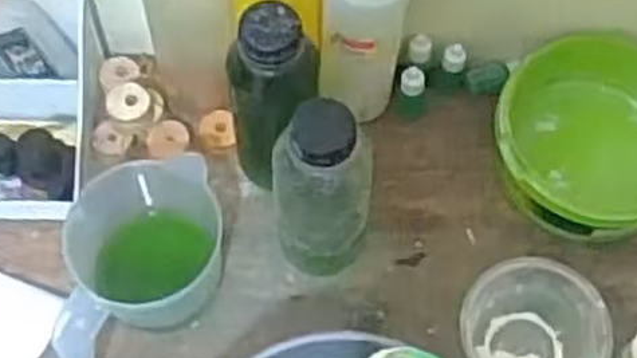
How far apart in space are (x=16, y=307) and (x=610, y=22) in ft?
1.707

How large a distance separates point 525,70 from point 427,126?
9.2 cm

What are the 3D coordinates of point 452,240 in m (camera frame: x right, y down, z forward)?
(0.104, 0.048, 0.758)

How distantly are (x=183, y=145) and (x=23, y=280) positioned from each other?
0.155 metres

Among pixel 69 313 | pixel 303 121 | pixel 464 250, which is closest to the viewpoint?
pixel 303 121

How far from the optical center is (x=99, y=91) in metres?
0.780

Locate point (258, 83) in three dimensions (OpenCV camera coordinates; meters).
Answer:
(-0.040, -0.064, 0.660)

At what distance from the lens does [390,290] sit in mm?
737

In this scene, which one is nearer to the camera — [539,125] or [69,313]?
[69,313]

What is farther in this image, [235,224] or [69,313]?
[235,224]

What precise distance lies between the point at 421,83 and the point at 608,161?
0.169 meters

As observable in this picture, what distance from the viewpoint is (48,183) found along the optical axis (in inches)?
28.45

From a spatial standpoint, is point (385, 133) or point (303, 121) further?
point (385, 133)

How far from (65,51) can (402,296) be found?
314 millimetres

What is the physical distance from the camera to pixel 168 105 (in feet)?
2.617

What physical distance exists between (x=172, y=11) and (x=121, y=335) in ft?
0.823

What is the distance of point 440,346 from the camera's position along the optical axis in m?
0.714

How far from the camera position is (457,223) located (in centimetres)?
76.5

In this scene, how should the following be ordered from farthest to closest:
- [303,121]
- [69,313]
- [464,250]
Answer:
[464,250] > [69,313] > [303,121]

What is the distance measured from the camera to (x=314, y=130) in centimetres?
58.7

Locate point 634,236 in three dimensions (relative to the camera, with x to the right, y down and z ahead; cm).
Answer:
(24.3, 4.4, 74.6)

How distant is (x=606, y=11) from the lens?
0.804 meters

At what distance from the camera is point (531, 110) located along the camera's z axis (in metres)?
0.800
